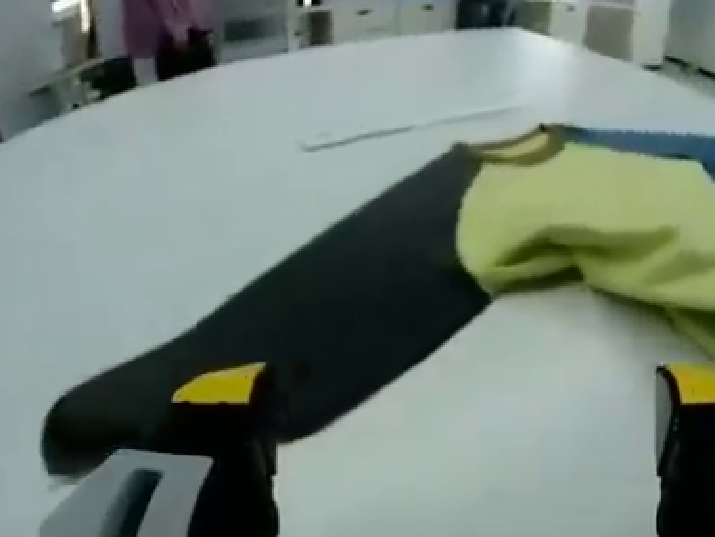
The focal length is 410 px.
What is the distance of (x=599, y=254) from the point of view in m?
0.219

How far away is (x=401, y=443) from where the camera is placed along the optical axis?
190 millimetres

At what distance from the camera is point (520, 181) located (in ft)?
1.115

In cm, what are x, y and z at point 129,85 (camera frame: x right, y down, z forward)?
(-139.1, -93.3, 191.1)

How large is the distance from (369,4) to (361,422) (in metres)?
2.360

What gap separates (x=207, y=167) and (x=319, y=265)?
0.235m

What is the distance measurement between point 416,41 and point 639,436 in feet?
3.168

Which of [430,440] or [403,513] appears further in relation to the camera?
[430,440]

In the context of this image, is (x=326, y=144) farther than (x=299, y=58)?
No

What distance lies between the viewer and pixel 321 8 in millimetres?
1947

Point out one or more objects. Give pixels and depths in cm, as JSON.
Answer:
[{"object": "white table", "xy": [121, 210], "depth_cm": 39.6}, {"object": "grey sleeve", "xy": [284, 325], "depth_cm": 25.8}, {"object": "thin pale strip", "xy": [409, 125], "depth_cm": 47.2}, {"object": "long-sleeved shirt", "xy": [599, 240], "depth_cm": 21.4}]

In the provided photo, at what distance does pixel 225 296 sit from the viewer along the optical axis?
28.5 centimetres

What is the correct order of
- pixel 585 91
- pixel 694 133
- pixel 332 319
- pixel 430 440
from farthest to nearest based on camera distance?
pixel 585 91 > pixel 694 133 > pixel 332 319 > pixel 430 440

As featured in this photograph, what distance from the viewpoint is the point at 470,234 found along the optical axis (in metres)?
0.295

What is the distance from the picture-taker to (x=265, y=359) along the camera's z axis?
238 millimetres

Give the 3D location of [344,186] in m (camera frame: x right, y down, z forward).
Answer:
(-0.014, -0.076, 0.380)

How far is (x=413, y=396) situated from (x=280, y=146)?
1.149 ft

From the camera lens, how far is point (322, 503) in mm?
172
